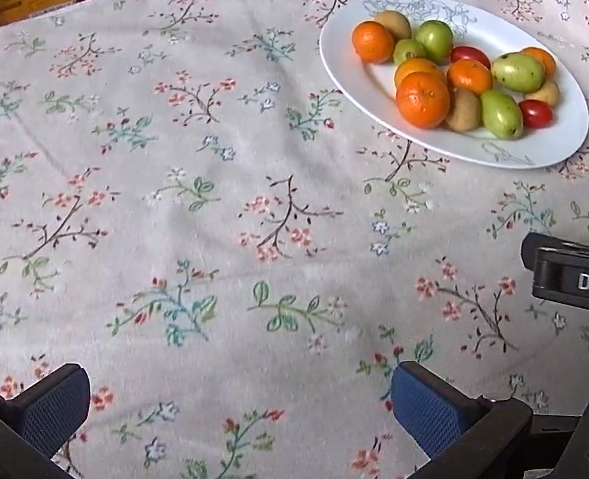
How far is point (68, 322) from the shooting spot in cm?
22.3

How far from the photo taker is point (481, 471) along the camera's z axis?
2.86 inches

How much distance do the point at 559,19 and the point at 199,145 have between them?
38.2 centimetres

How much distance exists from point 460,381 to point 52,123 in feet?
0.947

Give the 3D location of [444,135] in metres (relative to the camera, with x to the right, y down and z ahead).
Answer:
(0.093, -0.064, 0.301)

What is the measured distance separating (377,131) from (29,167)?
21.9 cm

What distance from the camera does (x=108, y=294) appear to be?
23.4 cm

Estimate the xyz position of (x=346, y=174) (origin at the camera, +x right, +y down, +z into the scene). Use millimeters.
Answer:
(30, -37, 293)

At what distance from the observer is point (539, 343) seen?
0.761ft

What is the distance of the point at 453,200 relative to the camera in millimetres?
286

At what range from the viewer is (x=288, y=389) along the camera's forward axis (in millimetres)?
213

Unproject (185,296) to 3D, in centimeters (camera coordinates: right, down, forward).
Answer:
(-5.1, 2.7, 23.7)

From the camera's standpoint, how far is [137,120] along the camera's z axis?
1.020 feet

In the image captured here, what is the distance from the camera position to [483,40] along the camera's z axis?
385 millimetres

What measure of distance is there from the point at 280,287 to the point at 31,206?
0.491ft

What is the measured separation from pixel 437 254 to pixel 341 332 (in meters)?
0.070

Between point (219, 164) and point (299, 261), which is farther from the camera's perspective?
point (219, 164)

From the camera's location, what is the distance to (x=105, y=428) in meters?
0.196

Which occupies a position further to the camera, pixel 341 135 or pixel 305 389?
pixel 341 135

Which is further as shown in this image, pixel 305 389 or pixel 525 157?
pixel 525 157

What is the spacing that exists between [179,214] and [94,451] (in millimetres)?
131

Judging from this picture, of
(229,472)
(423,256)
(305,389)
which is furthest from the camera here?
(423,256)

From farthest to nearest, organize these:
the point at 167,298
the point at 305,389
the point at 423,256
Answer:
the point at 423,256, the point at 167,298, the point at 305,389
